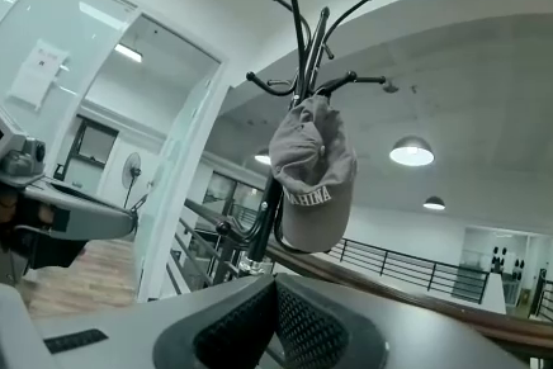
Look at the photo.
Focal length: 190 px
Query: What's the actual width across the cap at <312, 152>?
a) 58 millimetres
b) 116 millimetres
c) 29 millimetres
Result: b) 116 millimetres
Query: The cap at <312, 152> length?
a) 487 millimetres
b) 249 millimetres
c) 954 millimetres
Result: b) 249 millimetres
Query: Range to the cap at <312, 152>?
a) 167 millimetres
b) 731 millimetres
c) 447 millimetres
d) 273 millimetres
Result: d) 273 millimetres
